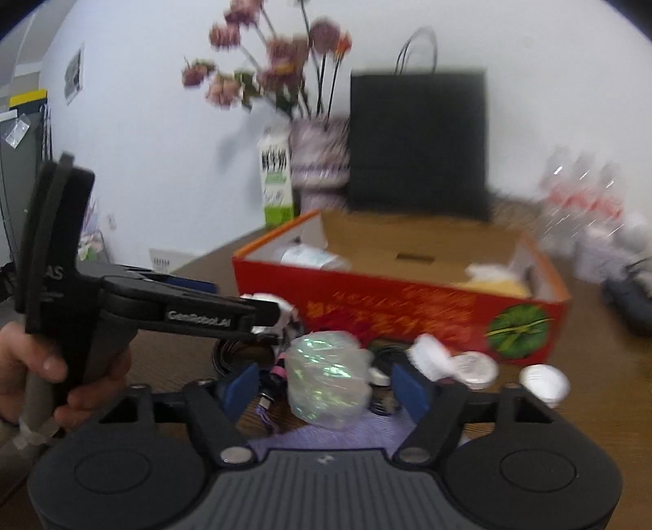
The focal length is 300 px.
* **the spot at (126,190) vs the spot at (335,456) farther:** the spot at (126,190)
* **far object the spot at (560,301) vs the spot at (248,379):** the spot at (560,301)
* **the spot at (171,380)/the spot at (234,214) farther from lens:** the spot at (234,214)
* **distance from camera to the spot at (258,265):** 29 centimeters
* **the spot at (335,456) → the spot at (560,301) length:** 24 centimeters
